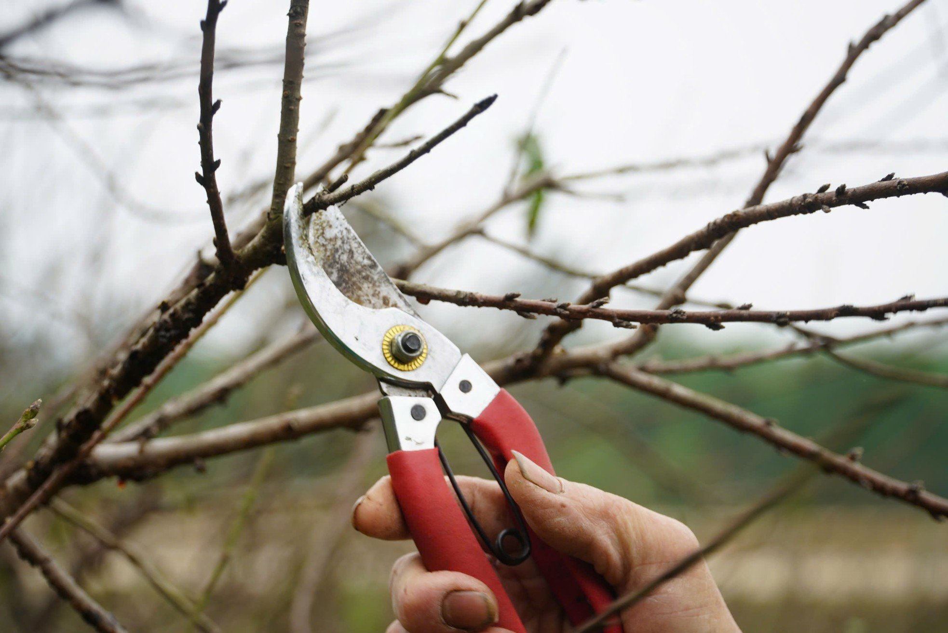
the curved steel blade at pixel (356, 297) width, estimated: 2.6 centimetres
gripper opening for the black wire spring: 1.5 centimetres
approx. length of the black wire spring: 4.6 centimetres
